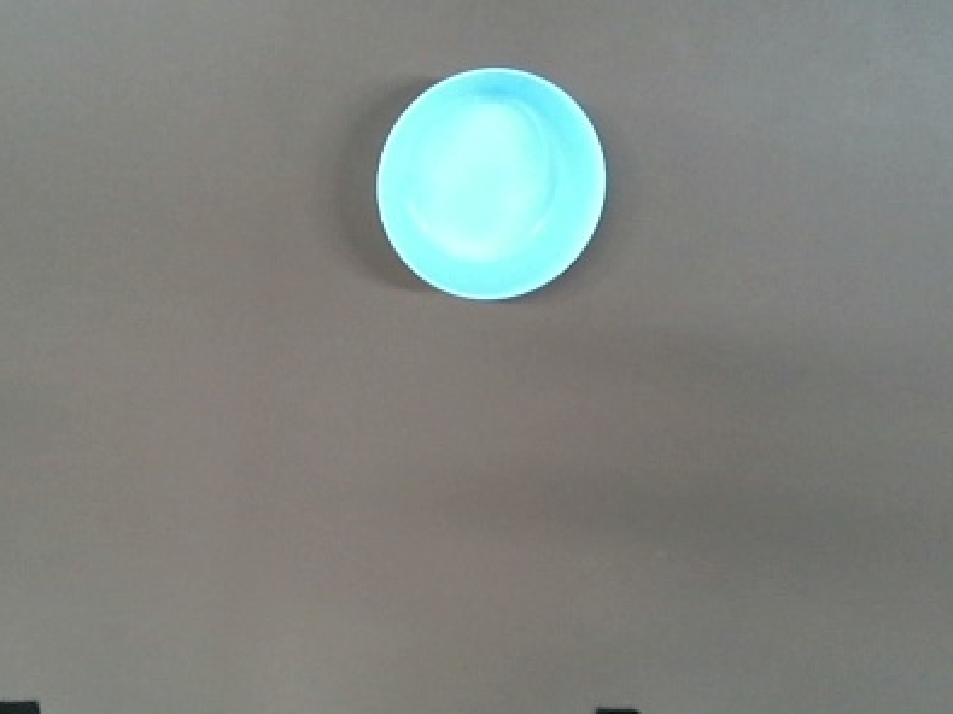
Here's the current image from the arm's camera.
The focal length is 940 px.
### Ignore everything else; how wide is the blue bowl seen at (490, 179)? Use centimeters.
The width across the blue bowl seen at (490, 179) works out to 12.0 centimeters.

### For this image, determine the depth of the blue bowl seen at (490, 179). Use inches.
Looking through the camera, the blue bowl seen at (490, 179) is about 20.7 inches away.

